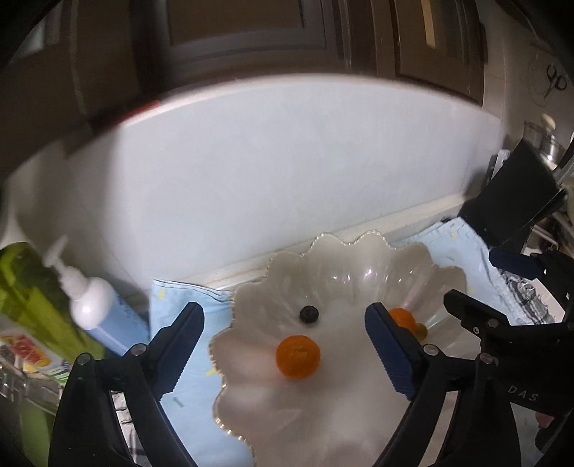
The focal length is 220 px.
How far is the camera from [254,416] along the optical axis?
146mm

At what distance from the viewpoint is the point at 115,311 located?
0.165 metres

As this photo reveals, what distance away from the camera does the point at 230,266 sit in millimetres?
259

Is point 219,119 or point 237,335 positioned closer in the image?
point 219,119

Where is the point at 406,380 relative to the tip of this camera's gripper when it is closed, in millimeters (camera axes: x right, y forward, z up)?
(45, -70, -16)

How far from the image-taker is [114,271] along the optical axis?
200mm

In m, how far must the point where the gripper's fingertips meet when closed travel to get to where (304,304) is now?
0.132

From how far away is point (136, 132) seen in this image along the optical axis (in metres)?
0.132

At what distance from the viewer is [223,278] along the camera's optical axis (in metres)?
0.260

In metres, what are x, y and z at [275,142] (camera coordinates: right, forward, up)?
(-0.008, 0.184, 0.091)

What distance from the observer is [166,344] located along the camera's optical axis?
0.071 meters

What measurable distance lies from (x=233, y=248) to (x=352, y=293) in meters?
0.154

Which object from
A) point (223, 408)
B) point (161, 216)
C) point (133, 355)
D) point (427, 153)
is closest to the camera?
point (133, 355)

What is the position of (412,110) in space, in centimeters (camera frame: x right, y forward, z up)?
(15.7, 20.1, 16.4)

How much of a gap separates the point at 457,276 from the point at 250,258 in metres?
0.252

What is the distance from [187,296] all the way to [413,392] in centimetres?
23.9

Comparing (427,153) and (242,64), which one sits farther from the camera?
(427,153)

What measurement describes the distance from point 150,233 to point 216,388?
17.9 cm

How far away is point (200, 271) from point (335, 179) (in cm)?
19.0

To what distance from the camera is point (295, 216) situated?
247mm

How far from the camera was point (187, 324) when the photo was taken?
0.088 m

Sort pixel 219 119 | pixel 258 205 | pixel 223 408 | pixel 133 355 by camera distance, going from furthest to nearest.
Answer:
1. pixel 258 205
2. pixel 219 119
3. pixel 223 408
4. pixel 133 355

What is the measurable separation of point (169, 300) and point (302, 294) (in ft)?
0.512

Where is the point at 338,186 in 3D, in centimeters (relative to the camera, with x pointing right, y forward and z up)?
(6.2, 24.1, 6.5)

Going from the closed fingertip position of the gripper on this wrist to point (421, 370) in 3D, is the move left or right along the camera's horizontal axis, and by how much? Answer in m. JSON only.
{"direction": "right", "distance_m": 0.050}

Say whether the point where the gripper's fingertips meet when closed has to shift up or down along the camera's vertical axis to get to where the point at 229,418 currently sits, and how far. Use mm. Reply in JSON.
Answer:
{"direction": "down", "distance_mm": 101}

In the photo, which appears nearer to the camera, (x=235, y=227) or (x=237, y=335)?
(x=237, y=335)
